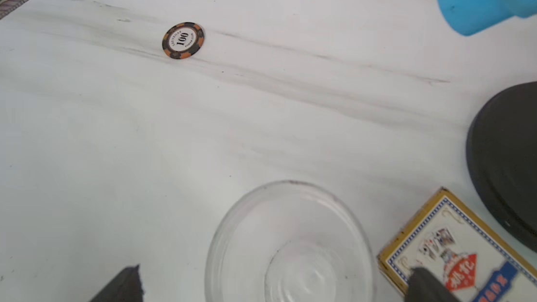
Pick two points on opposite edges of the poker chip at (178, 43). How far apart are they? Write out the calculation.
Physical span ≈ 4.0 cm
Edges: (165, 52), (202, 29)
Span in the image = √((202 - 165)² + (52 - 29)²) = 44 px
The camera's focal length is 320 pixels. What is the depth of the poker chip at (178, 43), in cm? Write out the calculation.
Distance from the camera = focal length · physical span / span in the image = 320 · 4.0 / 44 = 29.1 cm
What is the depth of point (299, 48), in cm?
28.4
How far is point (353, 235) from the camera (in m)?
0.205
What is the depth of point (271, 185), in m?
0.229
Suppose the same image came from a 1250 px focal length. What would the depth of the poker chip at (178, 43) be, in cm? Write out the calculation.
Distance from the camera = focal length · physical span / span in the image = 1250 · 4.0 / 44 = 113.6 cm
